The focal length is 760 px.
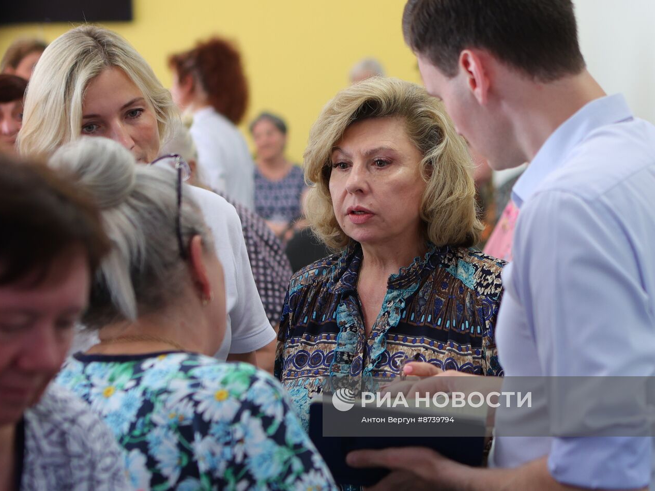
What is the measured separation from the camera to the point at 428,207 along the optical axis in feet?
7.63

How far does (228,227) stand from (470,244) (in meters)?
0.76

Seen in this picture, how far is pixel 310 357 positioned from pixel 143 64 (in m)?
0.99

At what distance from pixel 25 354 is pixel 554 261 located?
0.80 meters

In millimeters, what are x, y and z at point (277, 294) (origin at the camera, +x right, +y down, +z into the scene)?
(-197, 193, 2971)

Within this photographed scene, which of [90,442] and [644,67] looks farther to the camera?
[644,67]

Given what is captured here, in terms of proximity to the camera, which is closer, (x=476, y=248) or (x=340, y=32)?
(x=476, y=248)

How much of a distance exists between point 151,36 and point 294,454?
7367 millimetres

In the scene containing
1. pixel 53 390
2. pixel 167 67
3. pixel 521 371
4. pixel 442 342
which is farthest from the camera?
pixel 167 67

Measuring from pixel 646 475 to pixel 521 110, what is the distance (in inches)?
26.1

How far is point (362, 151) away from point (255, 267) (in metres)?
0.80

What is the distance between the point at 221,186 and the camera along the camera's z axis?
14.7ft

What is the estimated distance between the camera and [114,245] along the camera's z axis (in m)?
1.25

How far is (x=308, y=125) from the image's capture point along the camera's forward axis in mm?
8054

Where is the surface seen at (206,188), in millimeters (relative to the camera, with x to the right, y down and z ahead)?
(-510, -241, 3196)

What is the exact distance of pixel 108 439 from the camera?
1124mm

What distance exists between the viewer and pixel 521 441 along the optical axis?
57.9 inches

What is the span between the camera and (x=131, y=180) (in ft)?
4.23

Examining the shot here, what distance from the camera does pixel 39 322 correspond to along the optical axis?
0.94m

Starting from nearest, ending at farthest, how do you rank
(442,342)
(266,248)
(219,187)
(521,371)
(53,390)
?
(53,390)
(521,371)
(442,342)
(266,248)
(219,187)

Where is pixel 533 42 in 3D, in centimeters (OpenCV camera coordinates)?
(37, -36, 135)

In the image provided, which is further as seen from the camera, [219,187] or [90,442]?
[219,187]

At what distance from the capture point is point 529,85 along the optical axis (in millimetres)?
1376
